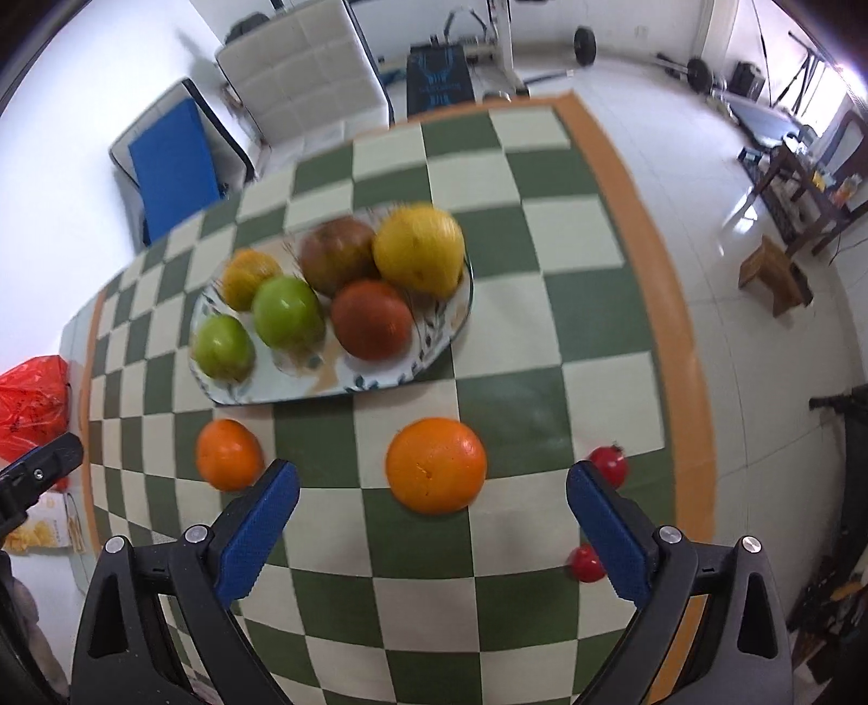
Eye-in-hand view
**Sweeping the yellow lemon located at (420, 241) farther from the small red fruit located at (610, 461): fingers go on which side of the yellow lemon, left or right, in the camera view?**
right

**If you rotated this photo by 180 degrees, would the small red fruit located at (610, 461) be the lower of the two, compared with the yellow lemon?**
no

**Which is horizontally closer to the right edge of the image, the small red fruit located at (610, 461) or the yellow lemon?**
the small red fruit

